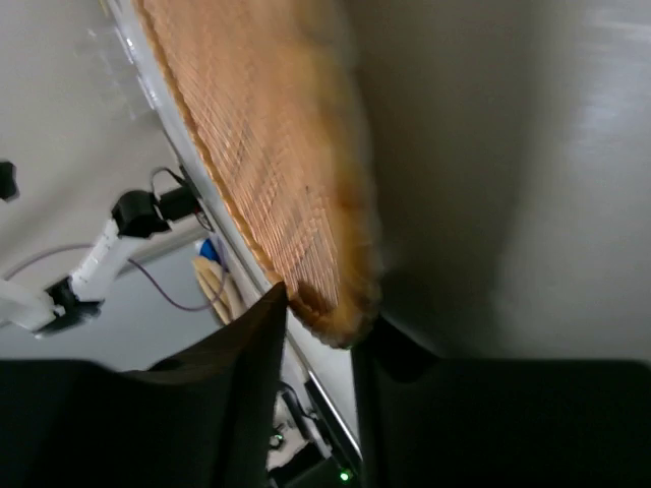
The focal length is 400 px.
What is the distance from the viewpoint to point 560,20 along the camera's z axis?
0.144 feet

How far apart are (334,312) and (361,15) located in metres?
0.077

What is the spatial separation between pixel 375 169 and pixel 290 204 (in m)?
0.046

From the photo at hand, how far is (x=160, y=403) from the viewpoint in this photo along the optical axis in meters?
0.046

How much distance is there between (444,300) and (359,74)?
0.054 m

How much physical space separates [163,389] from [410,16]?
65mm

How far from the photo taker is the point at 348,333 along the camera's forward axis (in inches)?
4.28

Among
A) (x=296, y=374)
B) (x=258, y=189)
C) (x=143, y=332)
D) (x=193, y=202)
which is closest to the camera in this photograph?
(x=258, y=189)

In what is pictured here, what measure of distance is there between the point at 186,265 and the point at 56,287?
1.182 ft

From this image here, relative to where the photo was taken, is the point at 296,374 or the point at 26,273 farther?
the point at 26,273

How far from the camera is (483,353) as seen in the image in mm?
85

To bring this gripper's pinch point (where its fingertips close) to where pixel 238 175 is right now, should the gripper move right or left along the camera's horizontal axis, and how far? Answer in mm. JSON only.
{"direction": "left", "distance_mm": 38}

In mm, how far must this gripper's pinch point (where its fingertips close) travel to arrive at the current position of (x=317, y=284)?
20

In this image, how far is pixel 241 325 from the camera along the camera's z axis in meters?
0.102

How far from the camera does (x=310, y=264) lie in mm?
132

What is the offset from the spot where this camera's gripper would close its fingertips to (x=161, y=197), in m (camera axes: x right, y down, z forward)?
(-0.326, -0.102, 0.611)

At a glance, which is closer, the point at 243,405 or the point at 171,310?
the point at 243,405

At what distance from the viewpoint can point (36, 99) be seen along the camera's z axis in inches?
32.59

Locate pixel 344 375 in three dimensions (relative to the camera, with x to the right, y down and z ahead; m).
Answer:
(0.006, 0.083, 0.247)

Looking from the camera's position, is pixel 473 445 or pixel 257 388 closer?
pixel 473 445

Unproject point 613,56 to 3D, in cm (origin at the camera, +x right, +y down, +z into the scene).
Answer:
(2.9, -1.9, 4.1)

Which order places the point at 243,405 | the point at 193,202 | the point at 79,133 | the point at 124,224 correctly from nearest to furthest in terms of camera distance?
the point at 243,405, the point at 124,224, the point at 193,202, the point at 79,133

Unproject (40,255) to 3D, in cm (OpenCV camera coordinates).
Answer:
(-73.9, 3.7, 99.0)

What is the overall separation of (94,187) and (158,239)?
7.68 inches

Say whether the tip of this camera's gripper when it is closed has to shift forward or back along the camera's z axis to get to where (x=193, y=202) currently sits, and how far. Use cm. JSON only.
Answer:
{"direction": "forward", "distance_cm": 62.8}

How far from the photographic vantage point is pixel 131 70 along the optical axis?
2.908 feet

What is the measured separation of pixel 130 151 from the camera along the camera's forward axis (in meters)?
0.971
